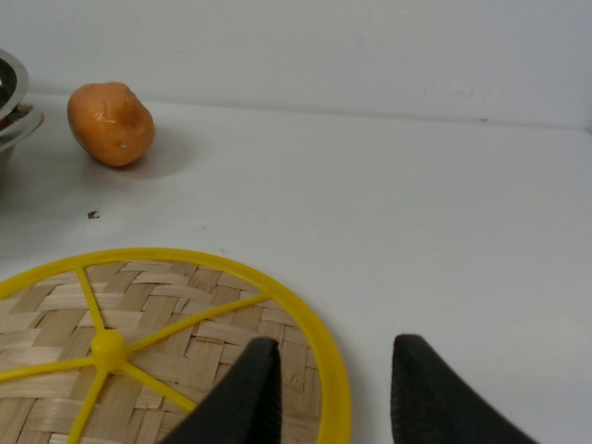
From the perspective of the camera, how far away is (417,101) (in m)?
0.556

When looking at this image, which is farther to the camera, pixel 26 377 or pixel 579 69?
pixel 579 69

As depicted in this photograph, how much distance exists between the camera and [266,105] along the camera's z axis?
57.4 centimetres

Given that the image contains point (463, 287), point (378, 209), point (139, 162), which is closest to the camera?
point (463, 287)

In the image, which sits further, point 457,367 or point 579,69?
point 579,69

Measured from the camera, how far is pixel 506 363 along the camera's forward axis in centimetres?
30.6

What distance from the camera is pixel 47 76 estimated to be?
57.8 cm

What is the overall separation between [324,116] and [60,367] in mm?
375

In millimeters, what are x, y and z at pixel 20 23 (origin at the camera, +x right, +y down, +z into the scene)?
(-260, -188, 547)

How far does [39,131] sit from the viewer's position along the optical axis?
51.3 centimetres

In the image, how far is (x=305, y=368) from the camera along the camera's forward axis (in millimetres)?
278

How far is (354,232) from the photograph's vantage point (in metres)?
0.404

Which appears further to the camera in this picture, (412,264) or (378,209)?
(378,209)

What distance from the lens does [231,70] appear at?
0.555 m

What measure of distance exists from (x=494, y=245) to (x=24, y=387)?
303mm

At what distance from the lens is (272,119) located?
21.70 inches

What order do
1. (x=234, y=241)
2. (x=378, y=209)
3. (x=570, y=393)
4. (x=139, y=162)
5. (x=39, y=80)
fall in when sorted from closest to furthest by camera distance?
1. (x=570, y=393)
2. (x=234, y=241)
3. (x=378, y=209)
4. (x=139, y=162)
5. (x=39, y=80)

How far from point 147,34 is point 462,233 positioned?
0.349 meters

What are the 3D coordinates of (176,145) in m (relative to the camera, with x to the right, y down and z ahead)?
(-0.106, -0.068, 0.503)

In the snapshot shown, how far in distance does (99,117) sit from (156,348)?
0.737 ft

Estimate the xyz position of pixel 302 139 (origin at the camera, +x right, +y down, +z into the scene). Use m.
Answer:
(0.006, -0.077, 0.520)

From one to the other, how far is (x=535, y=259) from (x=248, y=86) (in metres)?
0.323

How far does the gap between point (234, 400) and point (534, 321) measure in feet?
0.958
